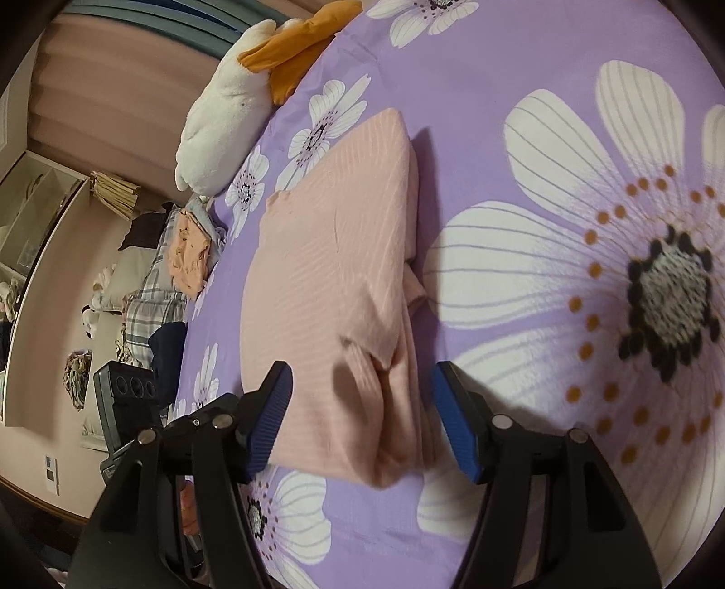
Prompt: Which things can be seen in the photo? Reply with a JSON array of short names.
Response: ["folded pink cloth", "purple floral sheet", "white and orange plush toy", "black gripper with blue finger pads", "plaid fabric", "pile of clothes", "shelves", "curtain"]

Prompt: Need the closer of the surface at column 356, row 400 and the plush toy at column 221, row 118 to the camera.
Response: surface at column 356, row 400

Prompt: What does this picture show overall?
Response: A robot gripper with two blue-padded fingers is poised over a folded pink cloth on a purple floral sheet, with a white and orange plush toy and a cluttered room beyond.

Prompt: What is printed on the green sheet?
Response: The sheet is purple rather than green, and it is printed with large white flowers.

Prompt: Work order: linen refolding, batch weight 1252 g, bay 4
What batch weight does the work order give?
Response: The work order gives a batch weight of 1252 g.

